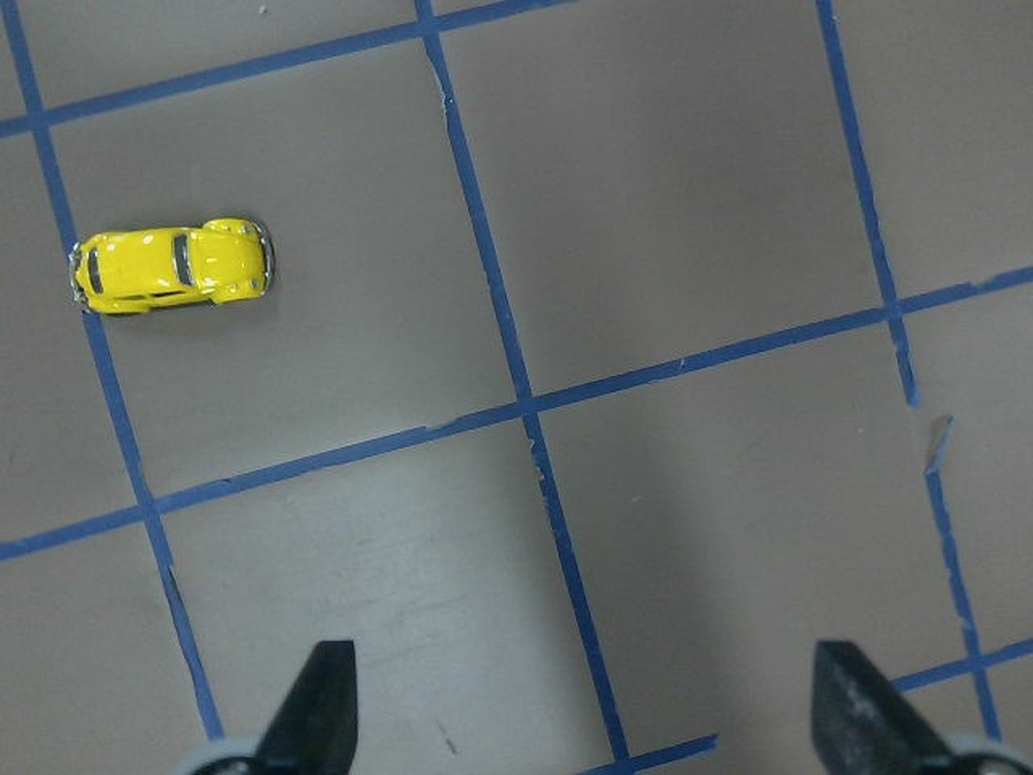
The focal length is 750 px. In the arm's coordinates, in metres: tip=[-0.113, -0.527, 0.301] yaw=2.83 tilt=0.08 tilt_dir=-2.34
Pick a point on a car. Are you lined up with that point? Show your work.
Car: at (123, 273)
Going straight down, the gripper lands at: (523, 466)
Error right in the picture ~ -0.229 m
Error up in the picture ~ 0.117 m
Picture right, in the arm's axes = (cos(yaw), sin(yaw)) = (cos(2.83), sin(2.83)) = (-0.952, 0.307)
Picture up, in the arm's axes = (-sin(yaw), cos(yaw)) = (-0.307, -0.952)
Move = error right * picture right + error up * picture up = -0.229 * (-0.952, 0.307) + 0.117 * (-0.307, -0.952) = (0.182, -0.182) m
Goal = tip + move = (-0.113, -0.527) + (0.182, -0.182) = (0.069, -0.709) m
Distance to move = sqrt(0.182**2 + (-0.182)**2) = 0.257 m
Lined up (within 0.02 m)? 0.257 >= 0.02, so no
